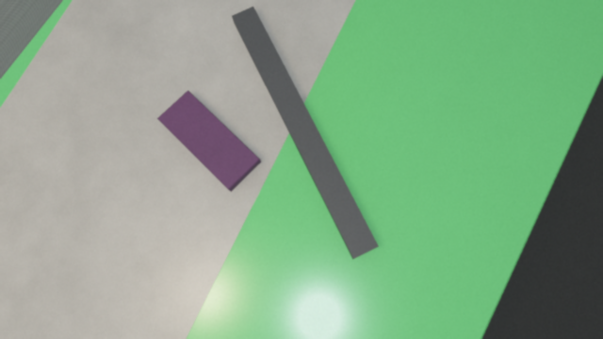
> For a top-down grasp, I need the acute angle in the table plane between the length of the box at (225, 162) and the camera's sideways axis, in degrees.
~44°
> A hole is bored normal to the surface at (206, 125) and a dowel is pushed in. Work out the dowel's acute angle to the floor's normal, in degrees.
~0°
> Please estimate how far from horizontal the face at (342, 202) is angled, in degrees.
~0°
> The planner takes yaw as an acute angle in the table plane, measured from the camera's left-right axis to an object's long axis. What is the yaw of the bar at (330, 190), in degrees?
~64°
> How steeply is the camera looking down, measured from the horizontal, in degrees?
~77°
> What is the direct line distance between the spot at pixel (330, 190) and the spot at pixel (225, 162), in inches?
~4 inches
